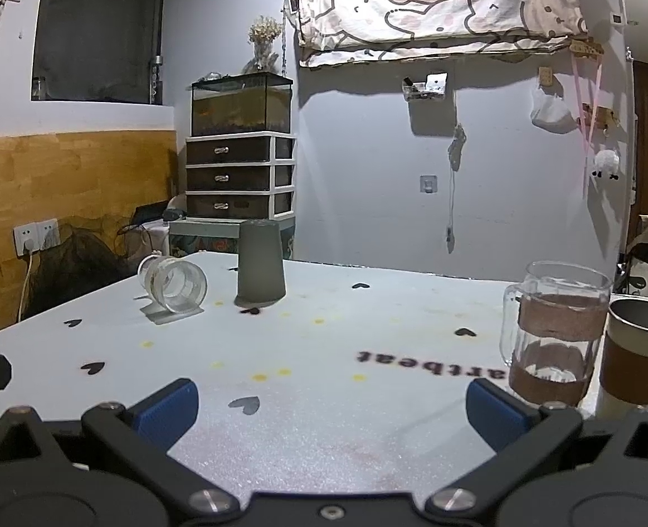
1. Say which is more distant from the camera: the spot at pixel (633, 401) or the spot at pixel (381, 124).
spot at pixel (381, 124)
2. Say which is more distant from the camera: the spot at pixel (189, 42) or the spot at pixel (465, 451).
spot at pixel (189, 42)
3. Say which is more distant from the camera: the spot at pixel (140, 191) or the spot at pixel (451, 112).
spot at pixel (140, 191)
4. The spot at pixel (633, 280) is less than 2 meters from camera, true? Reply YES or NO.
YES
